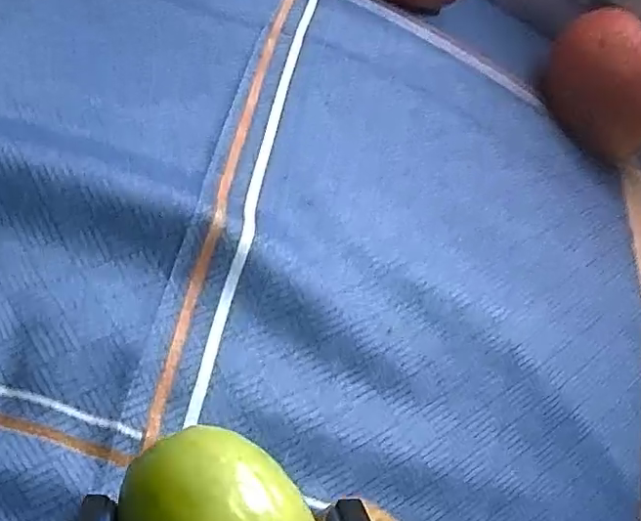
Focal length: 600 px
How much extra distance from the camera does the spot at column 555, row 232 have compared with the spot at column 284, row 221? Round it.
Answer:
6 cm
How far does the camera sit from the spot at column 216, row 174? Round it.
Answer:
19 cm
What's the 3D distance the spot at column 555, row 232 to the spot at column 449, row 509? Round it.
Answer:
13 cm
